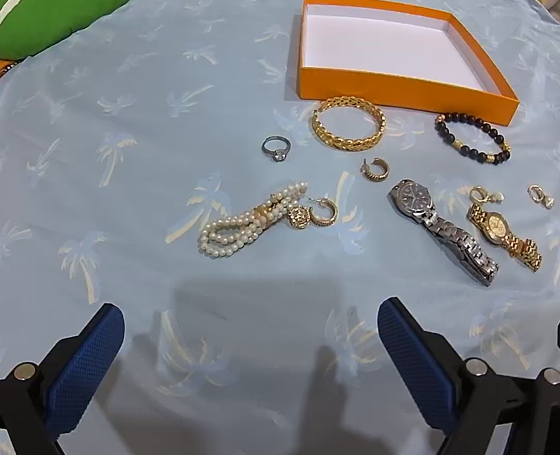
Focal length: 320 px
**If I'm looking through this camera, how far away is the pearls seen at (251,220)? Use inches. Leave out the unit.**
7.1

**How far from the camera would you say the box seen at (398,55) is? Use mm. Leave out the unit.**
293

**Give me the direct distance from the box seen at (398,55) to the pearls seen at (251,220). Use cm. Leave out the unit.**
26.0

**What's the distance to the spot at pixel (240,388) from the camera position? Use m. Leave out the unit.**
0.142

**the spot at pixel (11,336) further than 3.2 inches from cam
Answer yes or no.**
yes

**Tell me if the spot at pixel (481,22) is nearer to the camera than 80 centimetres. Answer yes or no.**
yes

